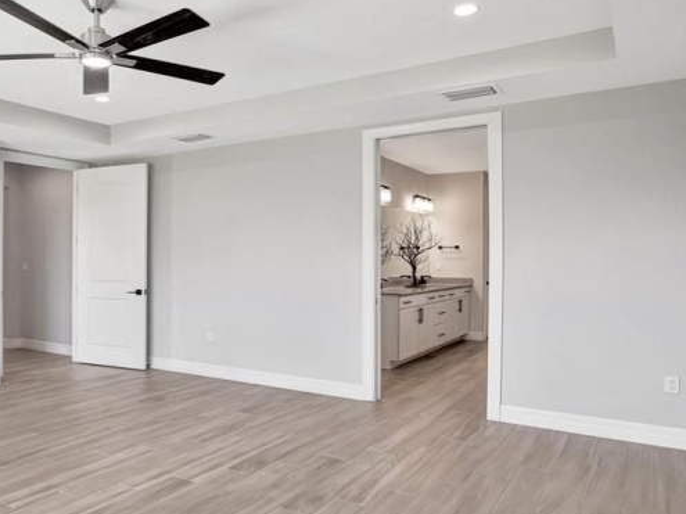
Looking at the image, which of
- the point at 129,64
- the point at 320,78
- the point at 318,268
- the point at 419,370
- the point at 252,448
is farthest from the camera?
the point at 419,370

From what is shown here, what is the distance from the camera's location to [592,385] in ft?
14.1

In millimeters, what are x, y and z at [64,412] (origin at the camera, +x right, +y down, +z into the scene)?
(-2273, 1266, 4258)

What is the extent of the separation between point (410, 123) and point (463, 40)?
4.03 feet

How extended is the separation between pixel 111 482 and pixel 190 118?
3362 millimetres

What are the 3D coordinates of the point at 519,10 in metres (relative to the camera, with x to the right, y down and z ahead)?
(0.92, -1.33, 3.29)

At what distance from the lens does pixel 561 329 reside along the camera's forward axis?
14.4 feet

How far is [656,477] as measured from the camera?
3495mm

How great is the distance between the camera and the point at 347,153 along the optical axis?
17.0 feet

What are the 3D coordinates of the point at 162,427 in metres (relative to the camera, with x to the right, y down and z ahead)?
(-1.34, 1.27, 3.98)

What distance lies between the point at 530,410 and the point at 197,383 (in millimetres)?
3010

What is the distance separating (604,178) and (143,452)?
3.66 meters

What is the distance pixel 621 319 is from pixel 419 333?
2.93 metres

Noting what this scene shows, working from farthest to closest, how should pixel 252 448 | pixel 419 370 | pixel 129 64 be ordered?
pixel 419 370 → pixel 252 448 → pixel 129 64

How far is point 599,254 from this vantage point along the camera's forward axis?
14.1 feet

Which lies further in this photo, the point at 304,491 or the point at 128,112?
the point at 128,112

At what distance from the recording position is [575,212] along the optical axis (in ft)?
14.3

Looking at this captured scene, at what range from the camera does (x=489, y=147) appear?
462cm

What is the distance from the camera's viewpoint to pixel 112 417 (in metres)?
4.16

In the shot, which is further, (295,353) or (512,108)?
(295,353)

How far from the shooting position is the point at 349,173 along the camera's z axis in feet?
16.9

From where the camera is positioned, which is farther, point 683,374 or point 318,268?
point 318,268

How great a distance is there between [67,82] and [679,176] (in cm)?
437
